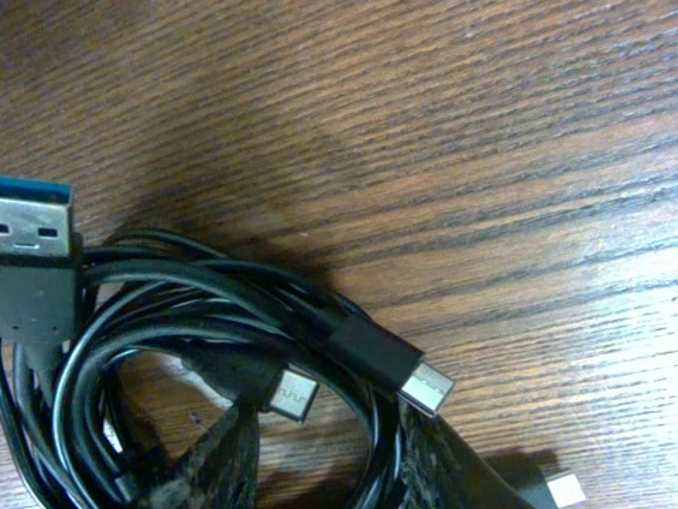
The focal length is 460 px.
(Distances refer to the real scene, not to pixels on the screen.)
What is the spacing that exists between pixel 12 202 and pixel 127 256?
35mm

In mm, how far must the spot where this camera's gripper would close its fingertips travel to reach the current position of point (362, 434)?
29

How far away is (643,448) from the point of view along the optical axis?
109mm

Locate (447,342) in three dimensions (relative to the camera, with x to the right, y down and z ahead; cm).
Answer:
(2.6, 2.1, 10.9)

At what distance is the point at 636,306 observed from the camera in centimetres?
10.0

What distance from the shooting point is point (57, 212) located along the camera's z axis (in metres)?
0.07

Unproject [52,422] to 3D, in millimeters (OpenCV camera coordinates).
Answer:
(-66, 39, 105)

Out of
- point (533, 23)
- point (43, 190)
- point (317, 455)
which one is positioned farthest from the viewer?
point (317, 455)

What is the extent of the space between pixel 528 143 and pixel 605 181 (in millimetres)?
18

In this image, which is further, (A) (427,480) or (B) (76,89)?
(B) (76,89)

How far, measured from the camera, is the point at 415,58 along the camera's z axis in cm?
9.3

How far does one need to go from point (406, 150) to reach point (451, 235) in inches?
0.84

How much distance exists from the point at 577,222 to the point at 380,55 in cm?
5.4

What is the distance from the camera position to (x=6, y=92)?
0.11m

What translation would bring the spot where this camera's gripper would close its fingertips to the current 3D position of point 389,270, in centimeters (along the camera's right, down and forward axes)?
(1.2, -3.1, 1.2)

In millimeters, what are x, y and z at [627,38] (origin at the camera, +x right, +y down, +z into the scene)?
(55, -41, 87)

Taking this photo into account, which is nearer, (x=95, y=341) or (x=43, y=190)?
(x=43, y=190)

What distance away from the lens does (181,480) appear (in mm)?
60

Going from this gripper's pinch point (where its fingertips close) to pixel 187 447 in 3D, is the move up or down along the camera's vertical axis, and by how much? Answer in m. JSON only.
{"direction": "down", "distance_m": 0.021}

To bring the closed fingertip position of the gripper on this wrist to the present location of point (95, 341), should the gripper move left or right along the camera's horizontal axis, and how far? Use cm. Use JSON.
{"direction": "left", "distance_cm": 5.3}

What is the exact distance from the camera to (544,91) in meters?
0.09

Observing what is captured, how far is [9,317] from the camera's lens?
8.1 centimetres

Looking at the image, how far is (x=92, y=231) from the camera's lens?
0.380 feet

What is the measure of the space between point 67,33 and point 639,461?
0.551 ft

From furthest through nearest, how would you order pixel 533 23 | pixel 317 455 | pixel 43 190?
1. pixel 317 455
2. pixel 533 23
3. pixel 43 190

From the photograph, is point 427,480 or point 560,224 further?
point 560,224
